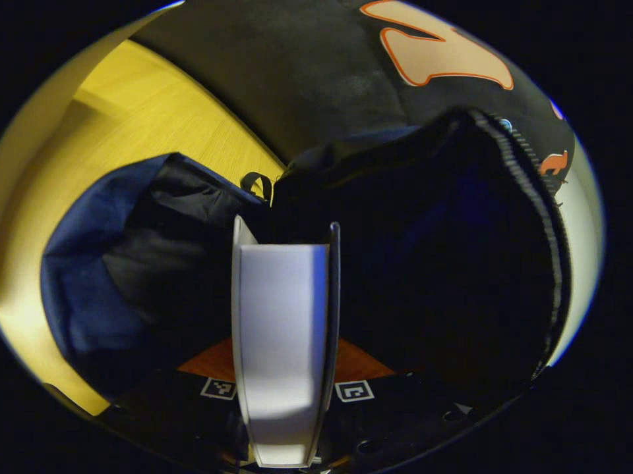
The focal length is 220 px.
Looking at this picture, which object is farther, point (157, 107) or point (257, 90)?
point (257, 90)

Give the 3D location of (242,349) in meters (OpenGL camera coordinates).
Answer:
(-0.024, -0.044, -0.058)

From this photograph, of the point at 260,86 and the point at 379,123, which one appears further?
the point at 379,123

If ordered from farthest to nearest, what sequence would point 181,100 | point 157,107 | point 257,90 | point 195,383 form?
1. point 257,90
2. point 181,100
3. point 157,107
4. point 195,383

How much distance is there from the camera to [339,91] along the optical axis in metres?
0.27

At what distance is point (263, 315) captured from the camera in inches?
2.43

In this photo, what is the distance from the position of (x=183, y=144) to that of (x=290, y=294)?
290 millimetres

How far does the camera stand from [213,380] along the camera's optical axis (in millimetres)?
58

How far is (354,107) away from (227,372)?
0.41m

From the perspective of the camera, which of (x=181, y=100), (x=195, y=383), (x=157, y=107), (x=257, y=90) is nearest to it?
(x=195, y=383)

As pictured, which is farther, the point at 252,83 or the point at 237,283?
the point at 252,83

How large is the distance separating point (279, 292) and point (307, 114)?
382mm

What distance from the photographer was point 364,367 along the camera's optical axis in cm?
7.8

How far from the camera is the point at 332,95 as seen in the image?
0.908ft

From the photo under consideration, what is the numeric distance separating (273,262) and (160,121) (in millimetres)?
292

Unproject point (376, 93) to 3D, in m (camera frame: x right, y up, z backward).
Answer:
(0.108, 0.262, -0.258)

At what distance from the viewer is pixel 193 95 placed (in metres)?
0.24

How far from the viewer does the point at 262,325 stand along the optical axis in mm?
61

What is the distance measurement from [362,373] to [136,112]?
1.153 ft

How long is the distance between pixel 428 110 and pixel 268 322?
42.4 cm

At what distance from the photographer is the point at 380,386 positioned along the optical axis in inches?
2.35

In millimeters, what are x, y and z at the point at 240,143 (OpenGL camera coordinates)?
(-142, 209, -355)

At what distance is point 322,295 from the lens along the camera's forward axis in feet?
0.21
